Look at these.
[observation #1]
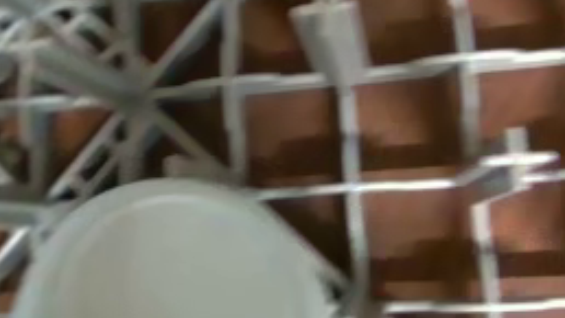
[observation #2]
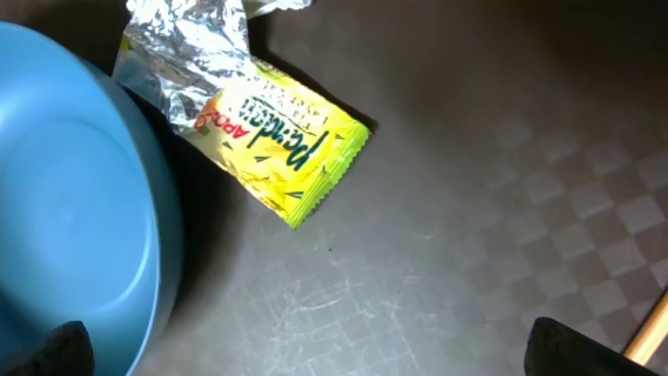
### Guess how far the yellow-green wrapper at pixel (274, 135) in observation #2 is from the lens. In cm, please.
21.1

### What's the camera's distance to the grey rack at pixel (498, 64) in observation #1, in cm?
23.8

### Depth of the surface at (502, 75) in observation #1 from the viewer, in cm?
24.1

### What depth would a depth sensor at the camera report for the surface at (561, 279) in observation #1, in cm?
23.7

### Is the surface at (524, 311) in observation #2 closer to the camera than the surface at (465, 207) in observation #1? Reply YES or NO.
YES

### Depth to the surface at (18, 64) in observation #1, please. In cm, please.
26.1

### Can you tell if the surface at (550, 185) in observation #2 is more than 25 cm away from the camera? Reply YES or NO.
NO

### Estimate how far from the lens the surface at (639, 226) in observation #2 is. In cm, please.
18.0

